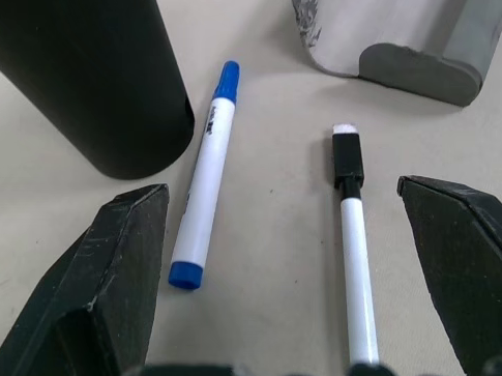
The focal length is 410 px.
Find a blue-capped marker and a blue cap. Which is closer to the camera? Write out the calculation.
Blue-capped marker: pixel (192, 248), depth ≈ 14.7 cm
Blue cap: pixel (226, 90), depth ≈ 19.7 cm
Compare the depths: 14.7 < 19.7
Closer to the camera: blue-capped marker
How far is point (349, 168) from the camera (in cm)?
15.9
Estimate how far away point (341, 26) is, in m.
0.22
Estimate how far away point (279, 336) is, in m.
0.14
